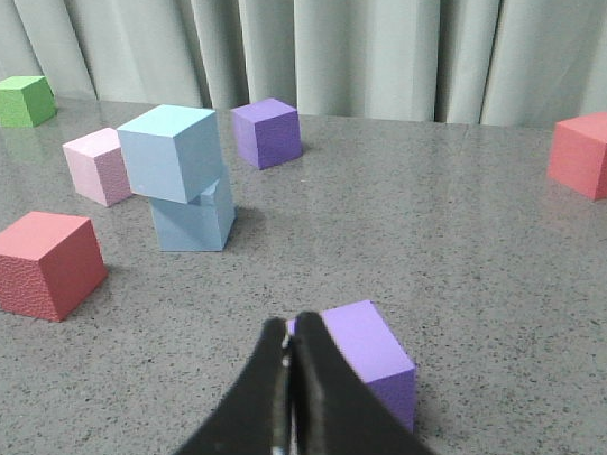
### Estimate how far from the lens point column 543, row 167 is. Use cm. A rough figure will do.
I'd estimate 60 cm.

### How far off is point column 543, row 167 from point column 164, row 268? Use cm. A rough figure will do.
~41 cm

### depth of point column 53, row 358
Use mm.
Roughly 402 mm from the viewpoint.

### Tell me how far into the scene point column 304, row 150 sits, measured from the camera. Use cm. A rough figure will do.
It's about 68 cm away.

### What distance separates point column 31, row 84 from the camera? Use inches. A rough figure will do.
About 32 in from the camera.

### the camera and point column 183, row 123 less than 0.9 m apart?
yes

